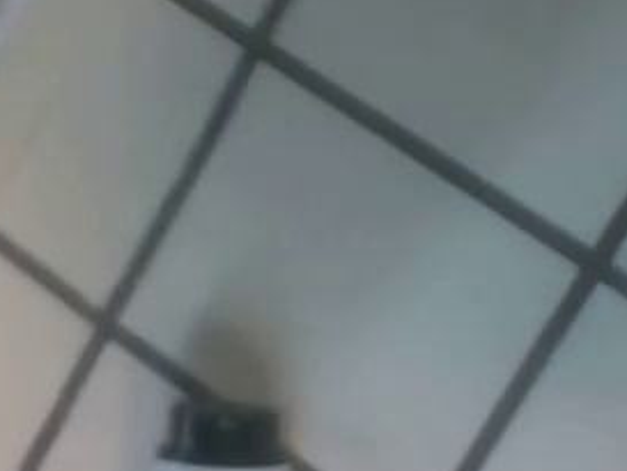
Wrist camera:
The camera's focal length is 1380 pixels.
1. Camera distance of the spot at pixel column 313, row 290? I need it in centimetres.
18.5 cm.
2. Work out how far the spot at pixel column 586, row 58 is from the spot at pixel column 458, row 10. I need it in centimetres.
1.8 cm.
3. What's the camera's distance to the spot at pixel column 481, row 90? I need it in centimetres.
17.6 cm.
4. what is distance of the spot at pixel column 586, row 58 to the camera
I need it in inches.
6.7 in.
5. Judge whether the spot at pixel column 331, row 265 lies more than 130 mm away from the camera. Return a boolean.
True
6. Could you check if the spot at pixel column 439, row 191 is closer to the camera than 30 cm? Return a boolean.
True
